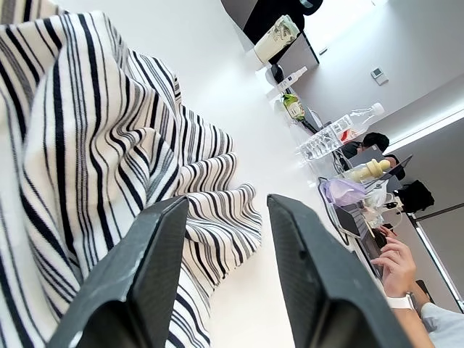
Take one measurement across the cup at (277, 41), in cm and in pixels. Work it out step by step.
Physical size ≈ 7.6 cm
Edge pixels: (268, 31), (283, 48)
Size in the image = sqrt((283 - 268)^2 + (48 - 31)^2) = 23 px
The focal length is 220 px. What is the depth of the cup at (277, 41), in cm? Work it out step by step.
Depth = focal length * physical size / size in the image = 220 * 7.6 / 23 = 72.7 cm
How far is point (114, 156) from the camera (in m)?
0.15
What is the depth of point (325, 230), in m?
0.07
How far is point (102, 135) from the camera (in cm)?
14.2
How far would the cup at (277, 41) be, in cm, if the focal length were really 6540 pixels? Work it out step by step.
Depth = focal length * physical size / size in the image = 6540 * 7.6 / 23 = 2161.0 cm
